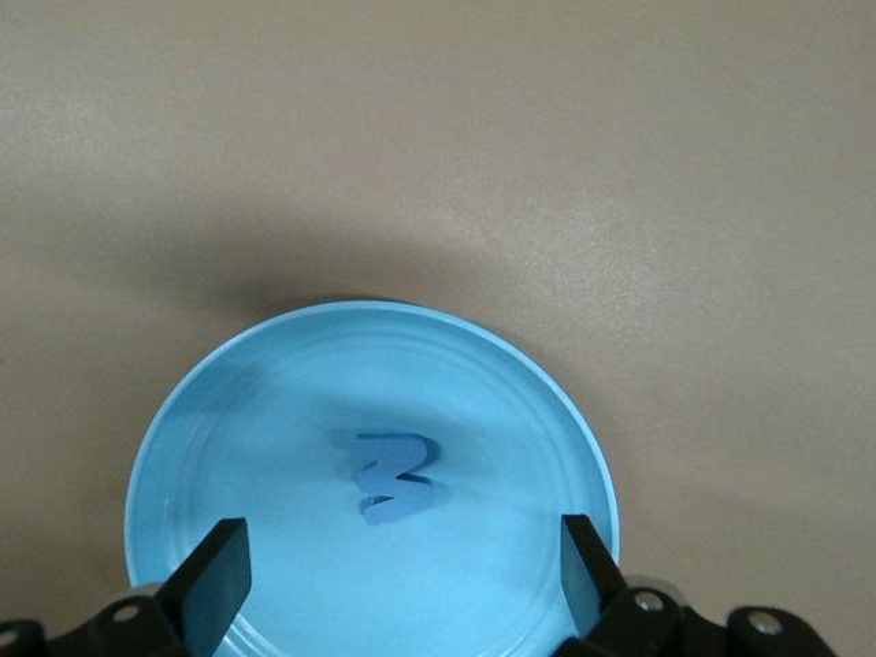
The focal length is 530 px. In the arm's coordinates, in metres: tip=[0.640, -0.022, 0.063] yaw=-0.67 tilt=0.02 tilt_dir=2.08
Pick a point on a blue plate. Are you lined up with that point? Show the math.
Blue plate: at (251, 438)
Spot straight below the gripper: (416, 459)
Offset right in the picture ≈ -0.071 m
Offset up in the picture ≈ 0.008 m
Picture right, in the arm's axes = (cos(yaw), sin(yaw)) = (cos(-0.67), sin(-0.67)) = (0.784, -0.621)
Picture up, in the arm's axes = (-sin(yaw), cos(yaw)) = (0.621, 0.784)
Move = offset right × picture right + offset up × picture up = -0.071 × (0.784, -0.621) + 0.008 × (0.621, 0.784) = (-0.051, 0.050) m
New position = tip + move = (0.640, -0.022) + (-0.051, 0.050) = (0.589, 0.028) m
Length of the move = √((-0.051)² + 0.050²) = 0.071 m
Lined up (within 0.02 m)? 0.071 ≥ 0.02, so no
